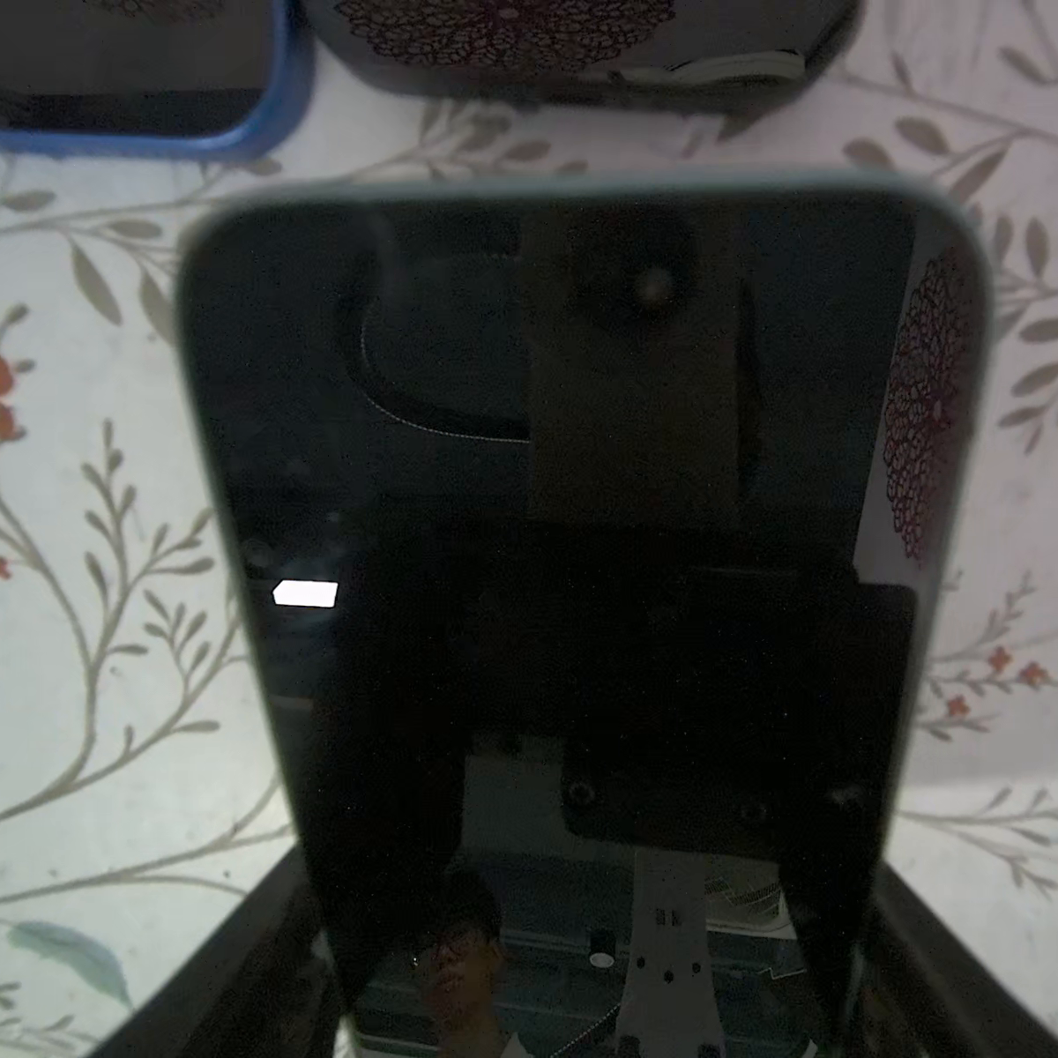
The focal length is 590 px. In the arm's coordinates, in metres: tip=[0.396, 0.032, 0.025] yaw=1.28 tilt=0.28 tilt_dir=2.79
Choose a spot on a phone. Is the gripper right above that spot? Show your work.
Phone: pixel (54, 75)
Going straight down, the gripper lands at: (586, 801)
Offset right in the picture ≈ -0.070 m
Offset up in the picture ≈ 0.105 m
Picture right, in the arm's axes = (cos(yaw), sin(yaw)) = (cos(1.28), sin(1.28)) = (0.287, 0.958)
Picture up, in the arm's axes = (-sin(yaw), cos(yaw)) = (-0.958, 0.287)
Move = offset right × picture right + offset up × picture up = -0.070 × (0.287, 0.958) + 0.105 × (-0.958, 0.287) = (-0.121, -0.037) m
Goal = tip + move = (0.396, 0.032) + (-0.121, -0.037) = (0.275, -0.005) m
Distance to move = √((-0.121)² + (-0.037)²) = 0.127 m
Lined up (within 0.02 m)? 0.127 ≥ 0.02, so no
